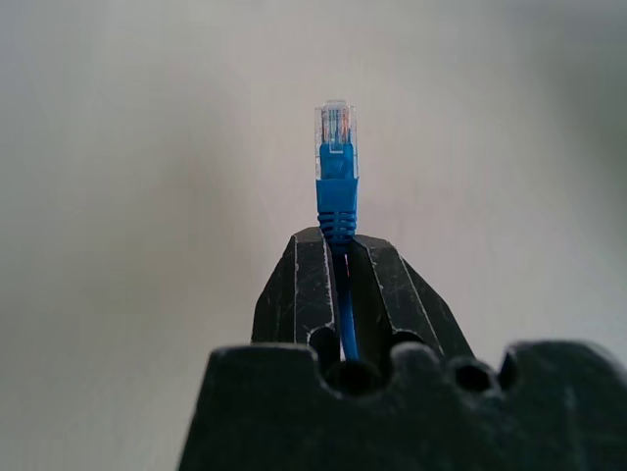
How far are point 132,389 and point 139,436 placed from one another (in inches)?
0.53

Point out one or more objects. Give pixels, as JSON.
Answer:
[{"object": "blue cable", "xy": [337, 191]}]

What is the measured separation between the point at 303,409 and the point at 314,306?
1.9 centimetres

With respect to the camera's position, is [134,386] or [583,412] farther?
[134,386]

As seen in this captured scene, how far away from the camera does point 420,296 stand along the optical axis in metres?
0.069

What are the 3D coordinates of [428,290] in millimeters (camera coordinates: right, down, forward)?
(22, 10, 72)

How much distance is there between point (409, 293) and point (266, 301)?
0.085ft

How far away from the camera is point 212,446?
0.045 meters

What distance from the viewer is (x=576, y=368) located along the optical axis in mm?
53

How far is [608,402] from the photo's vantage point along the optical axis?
0.048 metres

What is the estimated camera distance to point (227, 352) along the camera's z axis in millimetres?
58

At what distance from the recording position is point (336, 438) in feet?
0.149

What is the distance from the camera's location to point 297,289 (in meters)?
0.069

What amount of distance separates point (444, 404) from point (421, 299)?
0.022 meters

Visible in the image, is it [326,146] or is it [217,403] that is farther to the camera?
[326,146]

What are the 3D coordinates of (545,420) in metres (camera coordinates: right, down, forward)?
(0.029, 0.022, 0.046)

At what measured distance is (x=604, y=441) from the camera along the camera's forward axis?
4.3cm
